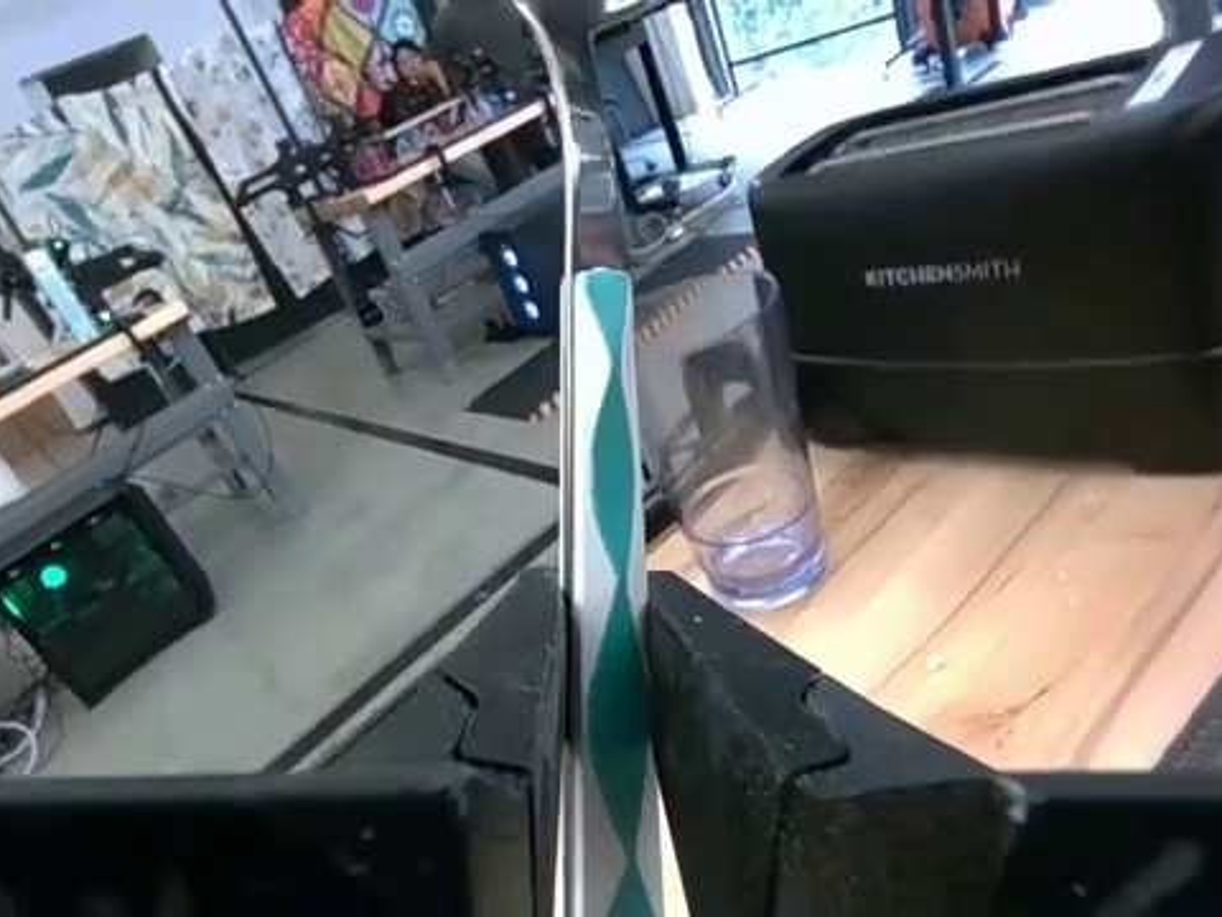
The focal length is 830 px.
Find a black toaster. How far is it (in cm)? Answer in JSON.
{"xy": [1032, 243], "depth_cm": 35.3}
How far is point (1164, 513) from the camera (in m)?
0.35
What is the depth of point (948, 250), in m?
0.38
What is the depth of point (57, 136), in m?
4.13
